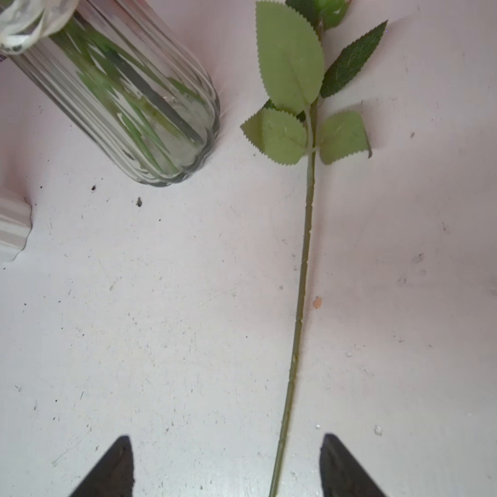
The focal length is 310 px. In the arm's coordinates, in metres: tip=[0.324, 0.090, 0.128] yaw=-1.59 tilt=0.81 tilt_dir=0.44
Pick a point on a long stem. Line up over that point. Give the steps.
Long stem: pixel (309, 112)
Spot straight below the gripper: (306, 403)
Error right in the picture: about 0.018 m
Error up in the picture: about 0.170 m
Picture right, in the arm's axes = (cos(yaw), sin(yaw)) = (cos(-1.59), sin(-1.59)) = (-0.019, -1.000)
Picture up, in the arm's axes = (-sin(yaw), cos(yaw)) = (1.000, -0.019)
Move = error right * picture right + error up * picture up = 0.018 * (-0.019, -1.000) + 0.170 * (1.000, -0.019) = (0.170, -0.021) m
Target = tip + move = (0.324, 0.090) + (0.170, -0.021) = (0.494, 0.069) m
Distance to move = sqrt(0.170^2 + (-0.021)^2) = 0.171 m
Lined up before moving (within 0.02 m)? 0.171 >= 0.02, so no
